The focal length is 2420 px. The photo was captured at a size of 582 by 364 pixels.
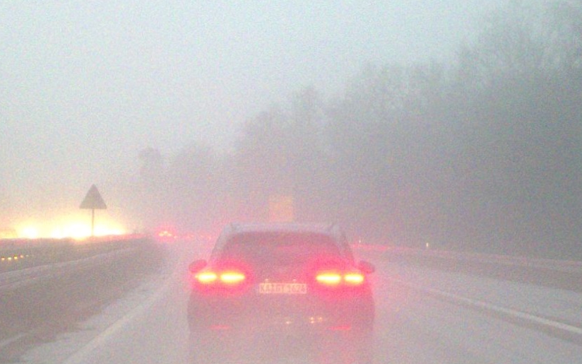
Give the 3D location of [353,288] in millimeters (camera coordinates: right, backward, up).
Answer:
(583, -22631, -985)

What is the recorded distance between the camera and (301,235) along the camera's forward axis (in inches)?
895

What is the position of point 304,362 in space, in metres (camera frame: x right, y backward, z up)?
(0.13, -22.65, -1.68)

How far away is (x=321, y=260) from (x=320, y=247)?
0.15 m

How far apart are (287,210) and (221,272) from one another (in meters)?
0.85

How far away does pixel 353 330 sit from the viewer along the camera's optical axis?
74.1 feet

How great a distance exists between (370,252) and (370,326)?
2.30ft

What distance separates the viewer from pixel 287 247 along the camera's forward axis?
74.3 ft

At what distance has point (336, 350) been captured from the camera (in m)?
22.7

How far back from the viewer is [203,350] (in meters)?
22.7

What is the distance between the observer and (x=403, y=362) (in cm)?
2283

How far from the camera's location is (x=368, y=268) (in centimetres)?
2278

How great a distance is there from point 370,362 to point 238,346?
125 centimetres

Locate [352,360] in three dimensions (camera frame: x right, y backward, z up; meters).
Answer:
(0.58, -22.58, -1.65)

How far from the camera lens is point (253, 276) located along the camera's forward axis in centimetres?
2269

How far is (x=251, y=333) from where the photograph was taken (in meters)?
22.7

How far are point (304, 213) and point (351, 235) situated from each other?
488 millimetres

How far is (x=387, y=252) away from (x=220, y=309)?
1.66 m
